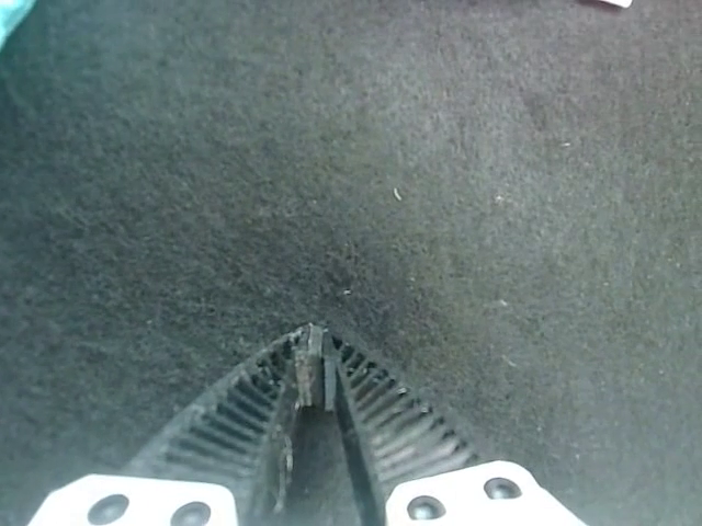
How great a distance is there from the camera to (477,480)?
0.08 meters

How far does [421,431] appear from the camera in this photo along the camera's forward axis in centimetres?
9.0

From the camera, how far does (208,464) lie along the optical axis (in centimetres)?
8.2

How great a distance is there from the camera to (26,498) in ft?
0.37

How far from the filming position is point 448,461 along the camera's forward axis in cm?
8.4

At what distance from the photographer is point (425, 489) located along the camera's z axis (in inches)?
3.02

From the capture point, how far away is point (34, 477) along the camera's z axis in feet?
0.37

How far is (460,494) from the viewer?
7.5cm

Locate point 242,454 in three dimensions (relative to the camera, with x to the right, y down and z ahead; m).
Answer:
(-0.017, 0.033, 0.084)

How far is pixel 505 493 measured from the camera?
0.251 feet

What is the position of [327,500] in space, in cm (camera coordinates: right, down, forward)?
(-0.4, 5.9, 12.1)

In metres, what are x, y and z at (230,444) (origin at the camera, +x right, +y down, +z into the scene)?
(-0.020, 0.032, 0.086)
